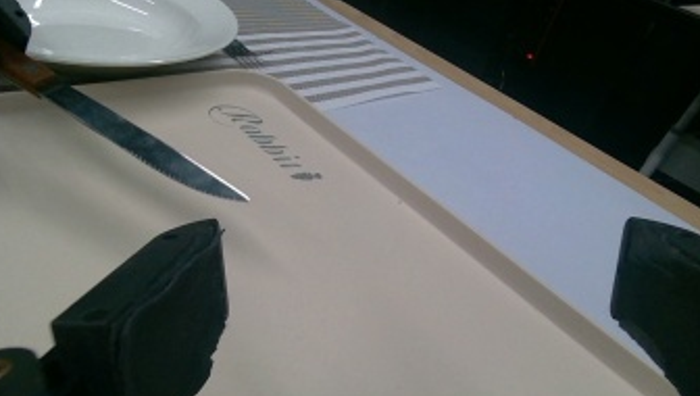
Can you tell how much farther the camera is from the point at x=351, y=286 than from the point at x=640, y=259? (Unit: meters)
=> 0.152 metres.
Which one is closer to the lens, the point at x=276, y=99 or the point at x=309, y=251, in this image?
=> The point at x=309, y=251.
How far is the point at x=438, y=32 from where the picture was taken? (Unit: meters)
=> 1.864 metres.
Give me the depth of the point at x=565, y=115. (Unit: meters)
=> 1.725 metres.
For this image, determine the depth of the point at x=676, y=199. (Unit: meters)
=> 0.421 metres.
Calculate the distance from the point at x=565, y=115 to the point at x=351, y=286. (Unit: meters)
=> 1.756 metres.
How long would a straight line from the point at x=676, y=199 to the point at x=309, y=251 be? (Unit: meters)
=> 0.386 metres.
